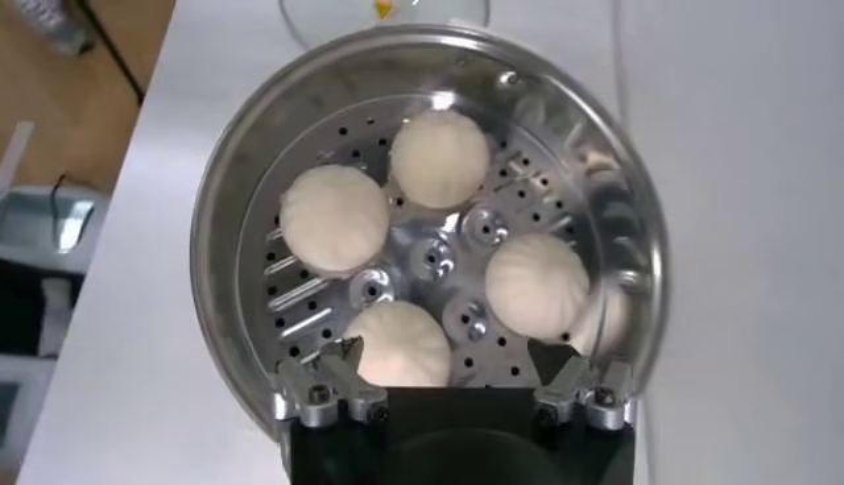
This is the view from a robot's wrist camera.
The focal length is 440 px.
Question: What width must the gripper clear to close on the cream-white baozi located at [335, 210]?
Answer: 7.5 centimetres.

